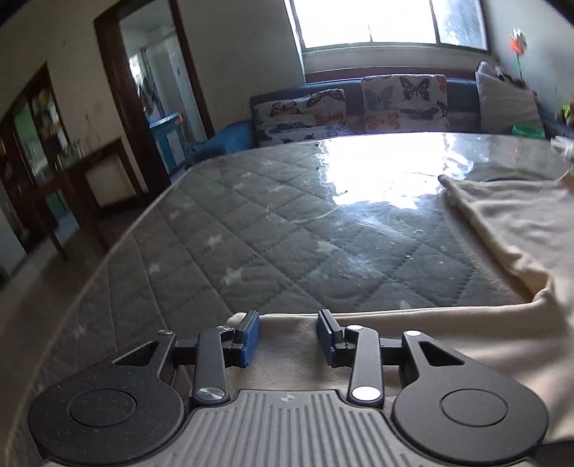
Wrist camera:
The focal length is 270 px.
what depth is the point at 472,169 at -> 0.31 metres
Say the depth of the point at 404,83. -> 1.37 metres
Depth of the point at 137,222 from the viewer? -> 0.39 metres
